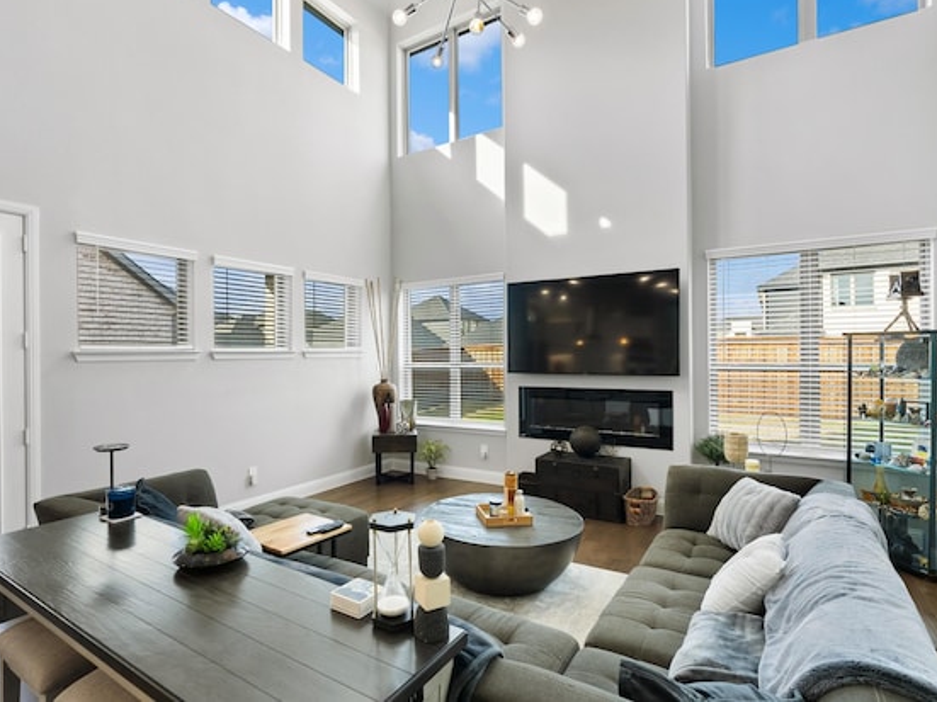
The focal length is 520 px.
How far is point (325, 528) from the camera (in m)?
2.943
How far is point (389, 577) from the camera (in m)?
1.357
